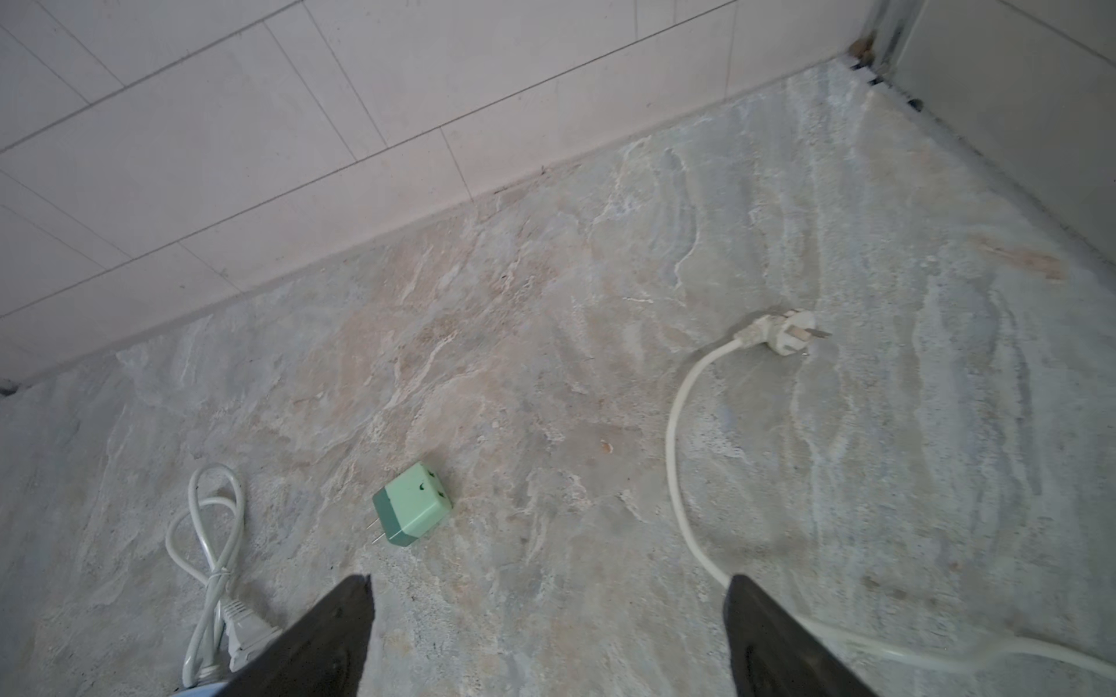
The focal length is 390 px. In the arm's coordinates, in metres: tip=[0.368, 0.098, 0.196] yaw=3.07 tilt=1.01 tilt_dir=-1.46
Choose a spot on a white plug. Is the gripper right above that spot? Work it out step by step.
White plug: at (785, 331)
Where the gripper would land: (616, 609)
Error right in the image ≈ 0.136 m
Error up in the image ≈ 0.156 m
Image right, in the arm's axes = (cos(yaw), sin(yaw)) = (cos(3.07), sin(3.07)) = (-0.997, 0.072)
Image up, in the arm's axes = (-sin(yaw), cos(yaw)) = (-0.072, -0.997)
Move = error right * image right + error up * image up = 0.136 * (-0.997, 0.072) + 0.156 * (-0.072, -0.997) = (-0.147, -0.146) m
Goal = tip + move = (0.368, 0.098) + (-0.147, -0.146) = (0.221, -0.048) m
Length of the move = sqrt((-0.147)^2 + (-0.146)^2) = 0.207 m
Lined up (within 0.02 m)? 0.207 >= 0.02, so no
